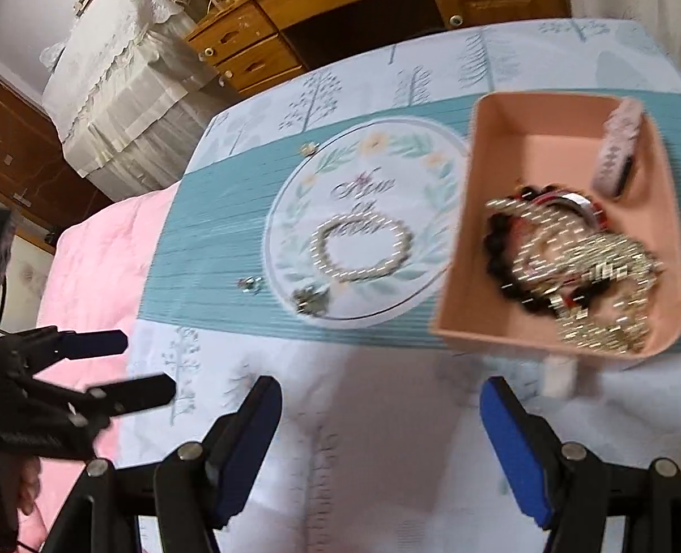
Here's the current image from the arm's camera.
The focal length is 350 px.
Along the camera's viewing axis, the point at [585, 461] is 5.9 centimetres out.
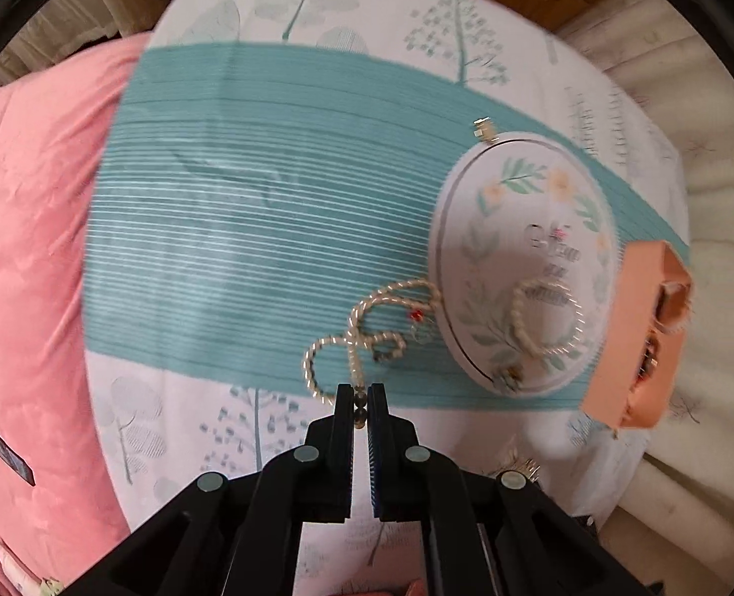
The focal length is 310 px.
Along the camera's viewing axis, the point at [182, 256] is 16.7 centimetres out.
